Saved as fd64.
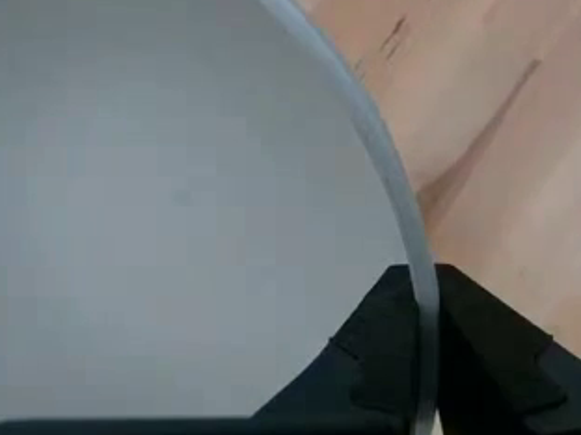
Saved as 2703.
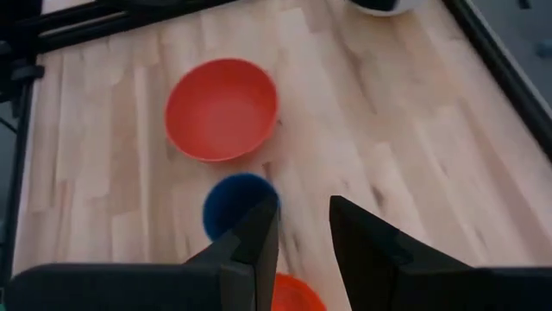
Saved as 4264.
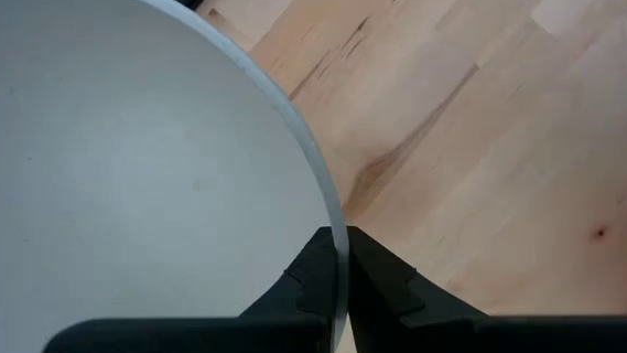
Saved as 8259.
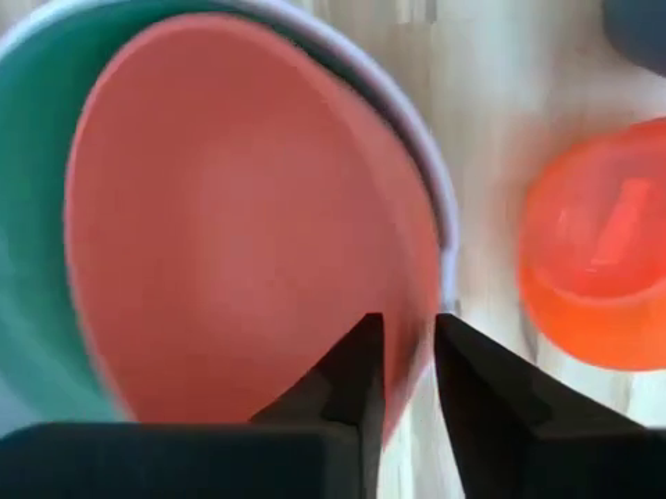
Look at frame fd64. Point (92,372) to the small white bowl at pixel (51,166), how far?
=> approx. 51 mm
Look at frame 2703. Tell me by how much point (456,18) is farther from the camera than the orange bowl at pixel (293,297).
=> approx. 123 mm
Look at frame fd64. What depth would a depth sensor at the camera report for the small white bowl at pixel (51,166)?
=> approx. 140 mm
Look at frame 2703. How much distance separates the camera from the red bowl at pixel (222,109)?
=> approx. 417 mm
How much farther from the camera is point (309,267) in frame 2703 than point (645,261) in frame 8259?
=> 115 mm
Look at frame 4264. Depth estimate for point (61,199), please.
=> approx. 135 mm
